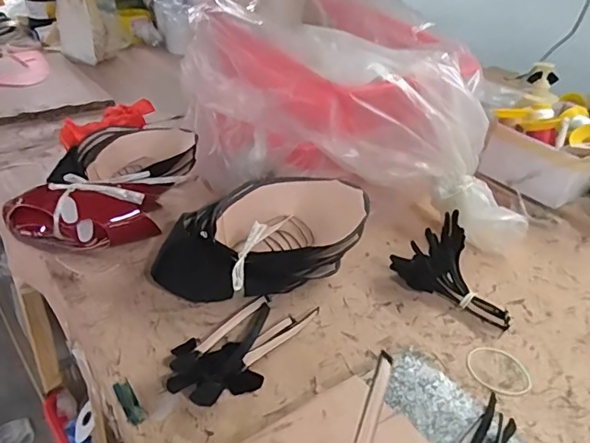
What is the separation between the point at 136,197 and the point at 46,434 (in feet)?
3.08

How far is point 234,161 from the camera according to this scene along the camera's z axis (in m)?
0.81

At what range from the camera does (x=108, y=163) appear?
0.77 m

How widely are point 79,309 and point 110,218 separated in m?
0.13

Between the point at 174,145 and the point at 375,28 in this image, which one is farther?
the point at 375,28

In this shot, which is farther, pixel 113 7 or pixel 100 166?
pixel 113 7

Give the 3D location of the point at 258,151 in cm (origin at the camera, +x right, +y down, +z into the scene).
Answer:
(-5.8, -10.8, 78.2)

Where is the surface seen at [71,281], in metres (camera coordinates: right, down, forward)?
(-0.295, 0.079, 0.638)

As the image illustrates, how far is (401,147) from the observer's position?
75.6 cm

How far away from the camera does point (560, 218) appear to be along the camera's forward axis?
85.7 cm

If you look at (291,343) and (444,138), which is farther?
(444,138)

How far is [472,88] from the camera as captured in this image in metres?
0.84

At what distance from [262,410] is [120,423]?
144mm

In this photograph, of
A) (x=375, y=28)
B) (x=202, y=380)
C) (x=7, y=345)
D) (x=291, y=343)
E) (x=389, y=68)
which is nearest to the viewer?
(x=202, y=380)

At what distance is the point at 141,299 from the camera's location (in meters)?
0.63

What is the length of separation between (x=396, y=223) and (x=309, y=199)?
0.571ft

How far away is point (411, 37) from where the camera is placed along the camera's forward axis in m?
0.95

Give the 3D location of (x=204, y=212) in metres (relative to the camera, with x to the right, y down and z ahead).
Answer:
(-0.124, -0.012, 0.678)

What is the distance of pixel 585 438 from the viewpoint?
0.52m

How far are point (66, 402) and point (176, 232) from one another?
2.022 ft

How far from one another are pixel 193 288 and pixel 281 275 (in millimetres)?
115

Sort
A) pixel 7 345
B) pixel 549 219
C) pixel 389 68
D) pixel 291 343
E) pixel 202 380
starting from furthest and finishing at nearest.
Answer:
pixel 7 345, pixel 549 219, pixel 389 68, pixel 291 343, pixel 202 380

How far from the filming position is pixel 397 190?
825 mm
